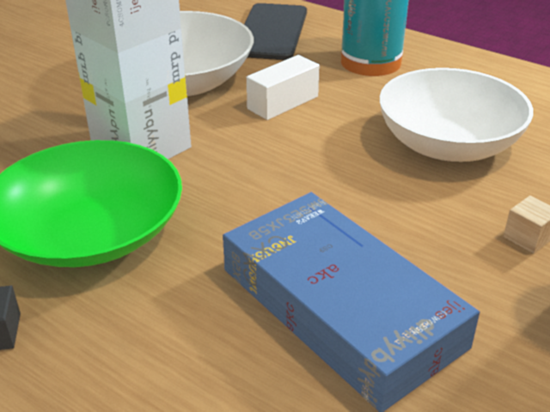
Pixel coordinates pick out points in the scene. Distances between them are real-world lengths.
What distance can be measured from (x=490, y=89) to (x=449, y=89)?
0.04 m

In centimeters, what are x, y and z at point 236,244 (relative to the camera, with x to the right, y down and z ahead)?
(-2.8, 2.8, 53.5)

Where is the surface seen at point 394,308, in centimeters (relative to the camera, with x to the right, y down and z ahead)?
(7.8, 6.7, 48.2)

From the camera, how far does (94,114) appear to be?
67.1cm

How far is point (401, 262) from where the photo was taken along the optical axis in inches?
20.42

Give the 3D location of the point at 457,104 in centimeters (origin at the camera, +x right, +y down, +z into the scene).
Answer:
(18.4, -10.3, 74.4)

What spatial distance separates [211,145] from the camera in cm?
70.9

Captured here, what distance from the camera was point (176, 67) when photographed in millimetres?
648

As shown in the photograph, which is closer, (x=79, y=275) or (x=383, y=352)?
(x=383, y=352)

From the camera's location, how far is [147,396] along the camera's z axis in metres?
0.47

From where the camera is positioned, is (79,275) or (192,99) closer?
(79,275)

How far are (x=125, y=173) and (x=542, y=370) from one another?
371 mm

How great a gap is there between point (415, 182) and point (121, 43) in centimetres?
28.1

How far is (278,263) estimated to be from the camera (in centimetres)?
51.8

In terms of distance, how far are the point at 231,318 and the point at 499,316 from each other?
0.19 meters

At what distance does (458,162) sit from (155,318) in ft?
1.06

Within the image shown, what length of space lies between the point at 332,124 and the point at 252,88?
88mm

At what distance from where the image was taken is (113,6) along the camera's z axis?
22.52 inches

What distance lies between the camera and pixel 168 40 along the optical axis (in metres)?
0.63

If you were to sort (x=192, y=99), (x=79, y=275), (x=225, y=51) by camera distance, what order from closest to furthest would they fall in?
(x=79, y=275) < (x=192, y=99) < (x=225, y=51)

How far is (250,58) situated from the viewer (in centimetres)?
85.8

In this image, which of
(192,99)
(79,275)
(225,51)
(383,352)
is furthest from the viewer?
(225,51)
